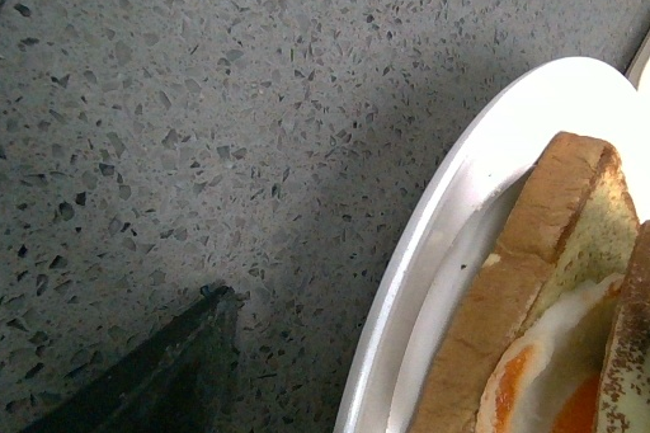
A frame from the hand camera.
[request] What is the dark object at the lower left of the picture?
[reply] A dark, pointed gripper finger
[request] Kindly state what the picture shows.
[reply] The picture shows a close view of a speckled grey countertop with part of a plated egg sandwich on the right and a dark gripper tip at the lower left.
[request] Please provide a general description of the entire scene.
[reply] A white plate holding bread and what appears to be cooked egg rests at the right side of a grey speckled surface. A dark, pointed object extends into view from the lower left. The plate and the food are only partly visible.
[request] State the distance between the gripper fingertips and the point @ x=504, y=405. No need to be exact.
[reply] About 4 cm
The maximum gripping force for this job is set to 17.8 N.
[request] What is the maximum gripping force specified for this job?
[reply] 17.8 N
